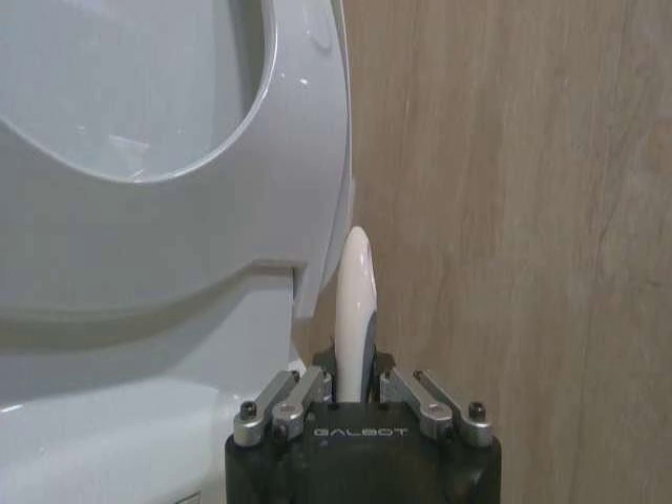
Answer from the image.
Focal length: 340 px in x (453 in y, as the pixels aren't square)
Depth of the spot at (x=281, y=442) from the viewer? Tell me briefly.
About 12.1 cm.
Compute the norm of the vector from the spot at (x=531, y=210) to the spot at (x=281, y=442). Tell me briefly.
About 43.7 cm, straight-line.
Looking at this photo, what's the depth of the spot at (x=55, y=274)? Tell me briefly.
17.0 cm.
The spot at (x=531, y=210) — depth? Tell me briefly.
Estimated at 44.5 cm.
